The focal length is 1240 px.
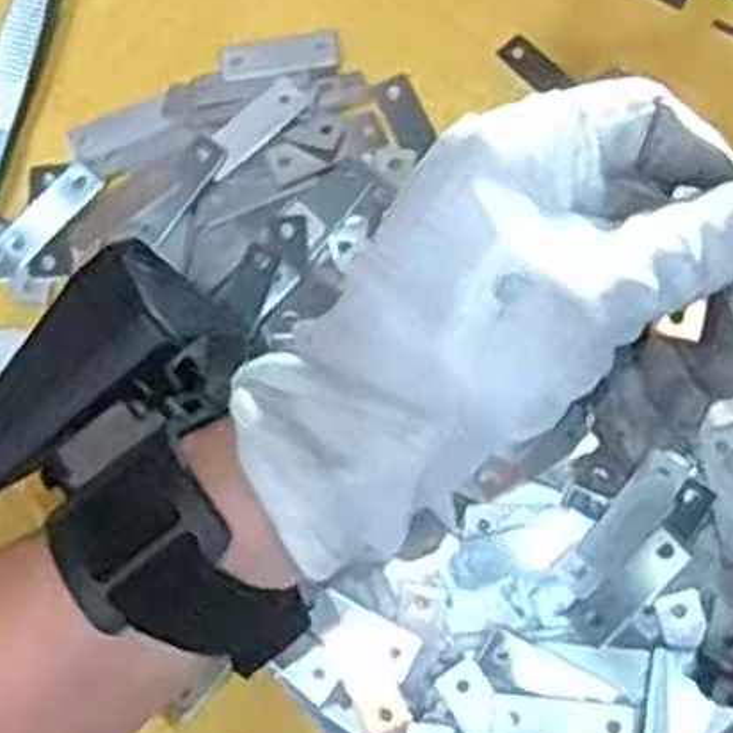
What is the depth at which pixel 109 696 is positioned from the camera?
0.926ft

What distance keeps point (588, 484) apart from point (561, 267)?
0.092 meters

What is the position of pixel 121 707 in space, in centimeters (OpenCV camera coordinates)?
(-5.5, 7.6, 28.6)

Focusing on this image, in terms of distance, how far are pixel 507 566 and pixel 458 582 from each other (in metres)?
0.014

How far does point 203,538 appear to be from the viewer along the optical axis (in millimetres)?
267

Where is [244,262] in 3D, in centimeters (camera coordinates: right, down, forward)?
(-3.4, -3.0, 35.1)

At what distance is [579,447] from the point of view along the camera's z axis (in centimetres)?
33.2

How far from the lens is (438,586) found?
1.086ft

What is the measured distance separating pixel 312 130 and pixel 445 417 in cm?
13.1

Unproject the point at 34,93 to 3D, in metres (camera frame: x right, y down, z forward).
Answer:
(-0.098, -0.081, 0.363)

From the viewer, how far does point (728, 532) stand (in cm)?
32.5

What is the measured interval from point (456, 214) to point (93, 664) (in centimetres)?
12.5

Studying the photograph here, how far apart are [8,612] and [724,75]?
9.59 inches

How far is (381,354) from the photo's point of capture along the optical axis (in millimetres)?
262

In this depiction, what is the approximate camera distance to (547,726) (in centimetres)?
32.3

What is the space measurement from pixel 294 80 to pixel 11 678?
18.4 centimetres

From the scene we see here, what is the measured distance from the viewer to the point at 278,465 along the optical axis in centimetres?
26.1

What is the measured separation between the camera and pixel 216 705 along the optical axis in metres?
0.327
